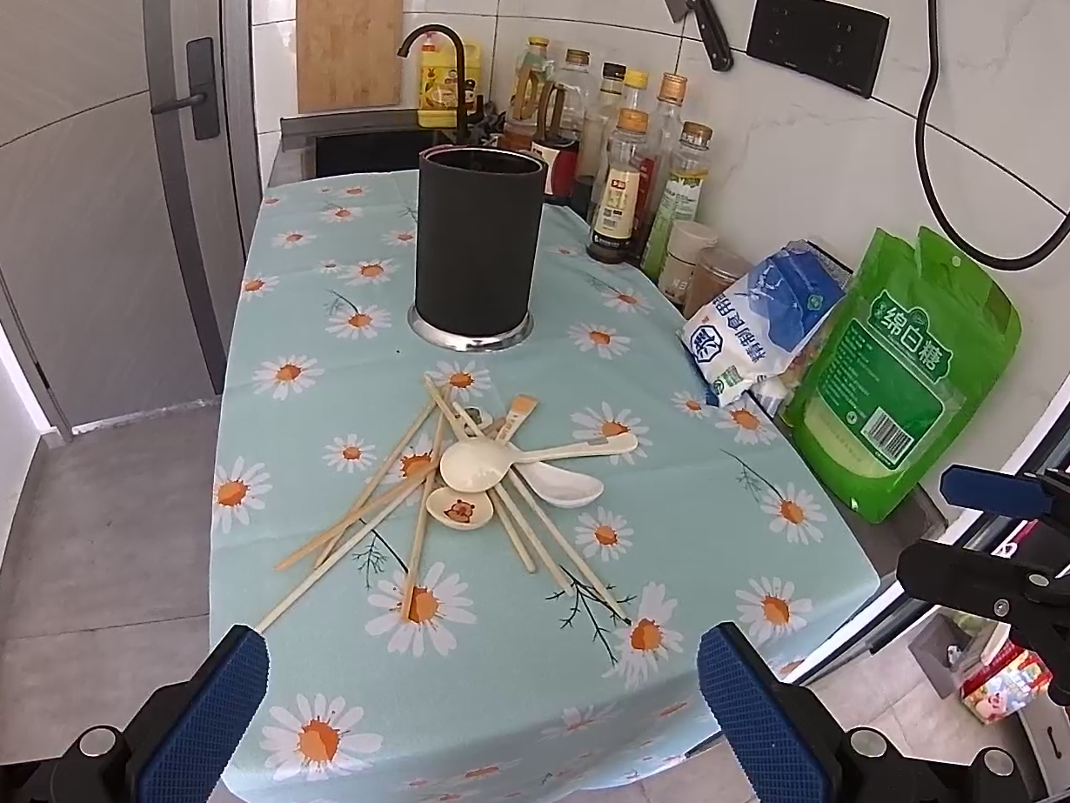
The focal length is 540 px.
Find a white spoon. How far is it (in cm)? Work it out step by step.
Location: (458, 509)
Opposite edges: (426, 501), (491, 519)
Size in pixels = √((491 − 426)² + (519 − 501)²) = 67 px
Physical size ≈ 4.3 cm
Distance = focal length × physical size ÷ size in pixels = 540 × 4.3 ÷ 67 = 34.7 cm
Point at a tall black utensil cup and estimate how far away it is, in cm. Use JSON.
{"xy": [477, 195], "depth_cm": 37.1}
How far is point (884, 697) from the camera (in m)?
1.16
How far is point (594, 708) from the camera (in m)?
0.28
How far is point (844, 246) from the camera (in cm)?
38.1
